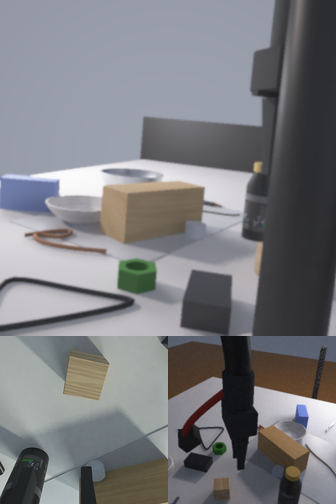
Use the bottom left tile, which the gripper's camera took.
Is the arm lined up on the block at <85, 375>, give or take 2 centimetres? no
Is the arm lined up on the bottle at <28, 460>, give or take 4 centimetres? no
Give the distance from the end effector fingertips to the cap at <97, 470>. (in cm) About 15.0 centimetres straight-line.
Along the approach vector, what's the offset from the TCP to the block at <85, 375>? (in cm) Approx. 7.9 centimetres.
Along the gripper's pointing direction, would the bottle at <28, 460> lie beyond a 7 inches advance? no
